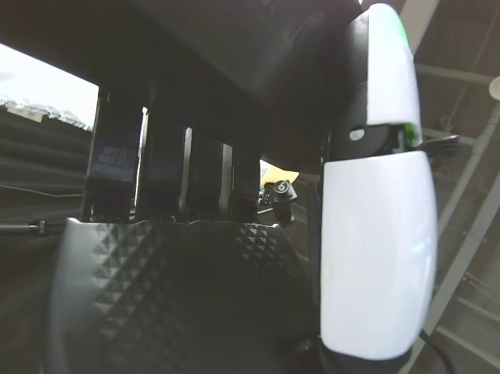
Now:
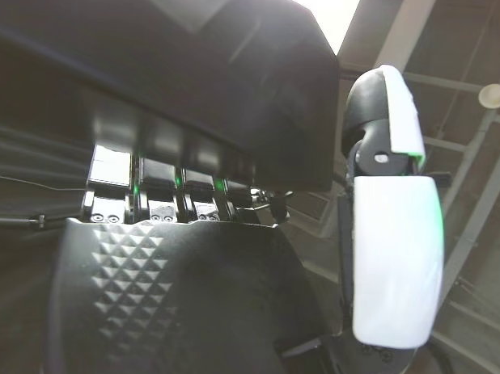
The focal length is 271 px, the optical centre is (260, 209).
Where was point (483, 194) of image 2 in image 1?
[492, 188]
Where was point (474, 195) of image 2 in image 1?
[483, 190]
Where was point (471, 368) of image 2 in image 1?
[478, 364]
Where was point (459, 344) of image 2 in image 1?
[466, 340]
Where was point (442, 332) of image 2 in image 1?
[448, 328]
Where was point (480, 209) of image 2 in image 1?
[490, 204]
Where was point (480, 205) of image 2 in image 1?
[489, 200]
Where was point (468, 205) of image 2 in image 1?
[476, 200]
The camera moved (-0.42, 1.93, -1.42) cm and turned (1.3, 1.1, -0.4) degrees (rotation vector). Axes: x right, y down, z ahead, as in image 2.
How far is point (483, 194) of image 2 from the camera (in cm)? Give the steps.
In image 1: (492, 188)
Lens distortion: too large to triangulate
Estimated depth ≈ 197.9 cm
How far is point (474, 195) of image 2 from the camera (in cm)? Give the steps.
In image 1: (483, 190)
Lens distortion: too large to triangulate
Estimated depth ≈ 203.2 cm
